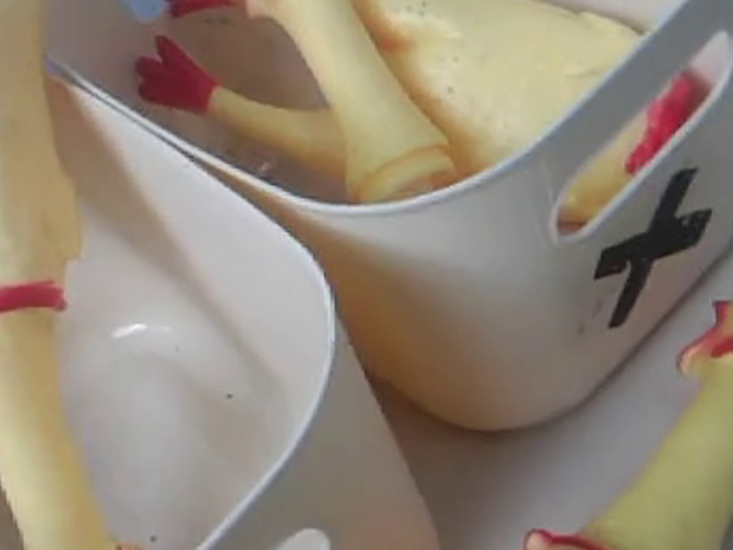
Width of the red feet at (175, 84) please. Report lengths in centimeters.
2.4

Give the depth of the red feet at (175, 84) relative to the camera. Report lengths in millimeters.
434

